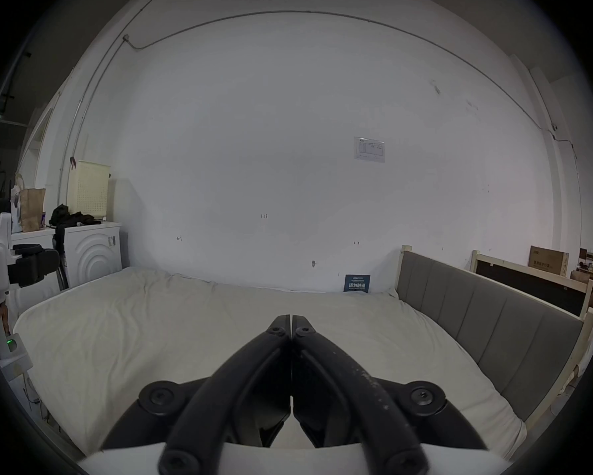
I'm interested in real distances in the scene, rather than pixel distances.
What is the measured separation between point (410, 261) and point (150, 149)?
6.931 ft

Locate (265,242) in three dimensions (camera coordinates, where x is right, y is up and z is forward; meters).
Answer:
(-0.203, -0.030, 1.205)

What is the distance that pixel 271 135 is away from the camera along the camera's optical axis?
1.137 metres

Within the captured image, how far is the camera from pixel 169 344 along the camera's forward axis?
0.490 m

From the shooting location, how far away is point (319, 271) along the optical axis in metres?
1.215

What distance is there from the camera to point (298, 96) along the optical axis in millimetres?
1099

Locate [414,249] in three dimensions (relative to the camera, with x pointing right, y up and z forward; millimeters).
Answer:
(854, -86, 1189)

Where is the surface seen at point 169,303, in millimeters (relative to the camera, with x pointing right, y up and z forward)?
(-627, -327, 760)

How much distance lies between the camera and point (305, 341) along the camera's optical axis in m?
0.078

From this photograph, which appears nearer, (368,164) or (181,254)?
(368,164)

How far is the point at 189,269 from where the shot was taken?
4.049 feet

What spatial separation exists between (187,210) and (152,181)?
44.7cm

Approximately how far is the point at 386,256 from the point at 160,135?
2.002m

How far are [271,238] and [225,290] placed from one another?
43.7cm

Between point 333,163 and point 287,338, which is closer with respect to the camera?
point 287,338

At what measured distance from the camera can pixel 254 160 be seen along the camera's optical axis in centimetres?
115.7

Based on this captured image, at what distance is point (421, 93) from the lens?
3.455 ft

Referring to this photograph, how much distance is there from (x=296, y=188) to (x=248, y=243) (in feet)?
1.530

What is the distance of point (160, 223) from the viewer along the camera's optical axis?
1.212 metres

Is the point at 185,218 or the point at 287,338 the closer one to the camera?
the point at 287,338

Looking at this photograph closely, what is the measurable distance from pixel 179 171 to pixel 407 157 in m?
1.673
